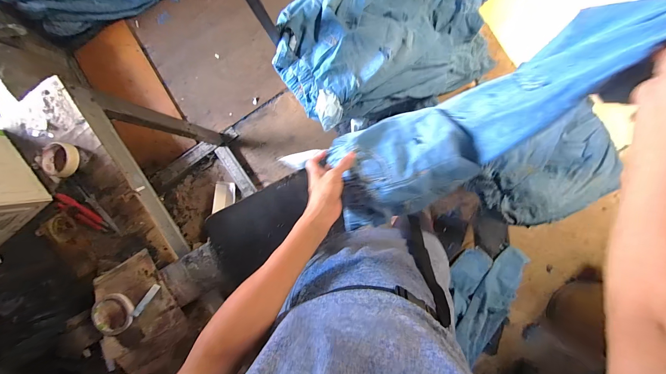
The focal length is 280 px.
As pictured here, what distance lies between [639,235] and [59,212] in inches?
41.88

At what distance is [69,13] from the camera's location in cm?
135.5

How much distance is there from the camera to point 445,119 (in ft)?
1.76

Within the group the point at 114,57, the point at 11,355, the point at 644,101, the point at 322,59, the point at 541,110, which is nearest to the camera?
the point at 644,101

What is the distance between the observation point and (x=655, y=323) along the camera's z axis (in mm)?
288

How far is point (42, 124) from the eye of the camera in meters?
0.66

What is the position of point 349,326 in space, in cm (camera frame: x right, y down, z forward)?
(2.1, 17.6, 35.4)

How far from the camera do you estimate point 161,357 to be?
643mm

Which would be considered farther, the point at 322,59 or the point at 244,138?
the point at 244,138

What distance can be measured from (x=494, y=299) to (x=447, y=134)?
1.31 meters

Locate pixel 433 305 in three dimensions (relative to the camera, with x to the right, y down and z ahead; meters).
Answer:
(0.166, 0.196, 0.467)

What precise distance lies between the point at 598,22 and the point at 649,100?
160 mm

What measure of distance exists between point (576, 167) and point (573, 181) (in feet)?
0.15

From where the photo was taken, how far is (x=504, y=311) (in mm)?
1483

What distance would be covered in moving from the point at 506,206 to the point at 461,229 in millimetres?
605

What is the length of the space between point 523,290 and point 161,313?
69.08 inches

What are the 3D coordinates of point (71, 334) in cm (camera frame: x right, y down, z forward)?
(-61.4, 34.6, 66.2)

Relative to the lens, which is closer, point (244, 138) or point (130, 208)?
point (130, 208)

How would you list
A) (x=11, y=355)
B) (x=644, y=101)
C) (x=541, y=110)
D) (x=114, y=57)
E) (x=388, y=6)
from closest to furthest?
(x=644, y=101) < (x=541, y=110) < (x=11, y=355) < (x=388, y=6) < (x=114, y=57)

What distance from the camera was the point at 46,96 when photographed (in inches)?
25.89

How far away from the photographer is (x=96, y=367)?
2.226ft

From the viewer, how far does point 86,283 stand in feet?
2.22

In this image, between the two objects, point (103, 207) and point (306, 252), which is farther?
point (103, 207)
